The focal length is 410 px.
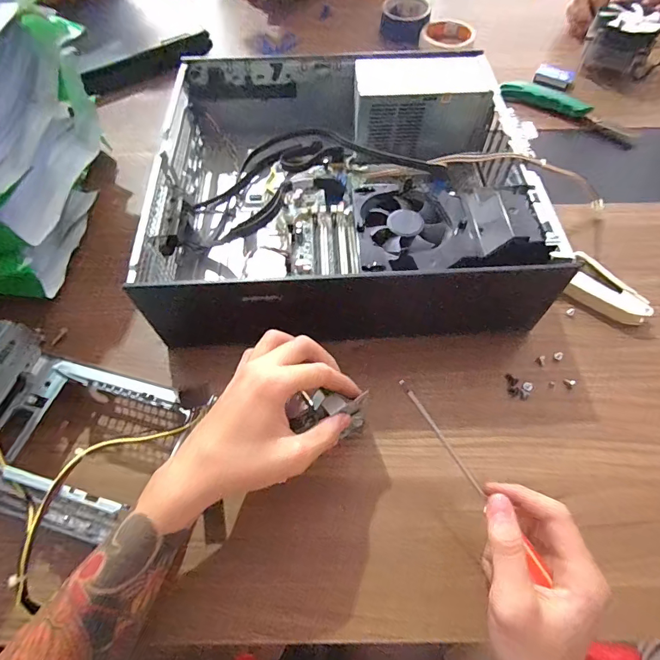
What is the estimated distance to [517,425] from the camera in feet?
1.195

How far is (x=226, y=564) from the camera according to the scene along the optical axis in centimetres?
31.8

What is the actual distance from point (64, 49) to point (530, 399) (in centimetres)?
56.7

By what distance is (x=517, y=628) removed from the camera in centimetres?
23.3

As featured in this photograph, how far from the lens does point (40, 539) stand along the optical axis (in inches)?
12.37

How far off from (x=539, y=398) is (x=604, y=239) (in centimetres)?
23.6

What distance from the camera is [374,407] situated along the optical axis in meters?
0.368

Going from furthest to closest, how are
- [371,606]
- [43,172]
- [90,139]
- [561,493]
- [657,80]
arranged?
[657,80], [90,139], [43,172], [561,493], [371,606]

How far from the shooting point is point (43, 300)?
16.06 inches

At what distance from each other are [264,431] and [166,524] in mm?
77

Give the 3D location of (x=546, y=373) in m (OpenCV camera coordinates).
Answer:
(0.205, 0.041, 0.388)

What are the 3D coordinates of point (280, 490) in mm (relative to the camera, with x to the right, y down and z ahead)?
(-41, 134, 340)

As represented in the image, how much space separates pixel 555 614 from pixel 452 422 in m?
0.157

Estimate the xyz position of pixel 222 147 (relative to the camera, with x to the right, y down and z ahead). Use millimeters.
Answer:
(-145, -246, 553)

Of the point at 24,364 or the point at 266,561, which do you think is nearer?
the point at 266,561

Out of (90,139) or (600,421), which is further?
(90,139)

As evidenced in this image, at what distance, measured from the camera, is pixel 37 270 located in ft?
1.339

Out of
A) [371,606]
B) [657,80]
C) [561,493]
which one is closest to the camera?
[371,606]

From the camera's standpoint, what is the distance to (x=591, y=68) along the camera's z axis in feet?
2.114

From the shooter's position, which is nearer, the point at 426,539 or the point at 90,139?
the point at 426,539

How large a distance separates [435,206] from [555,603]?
0.326 metres

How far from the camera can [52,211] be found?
42.7cm
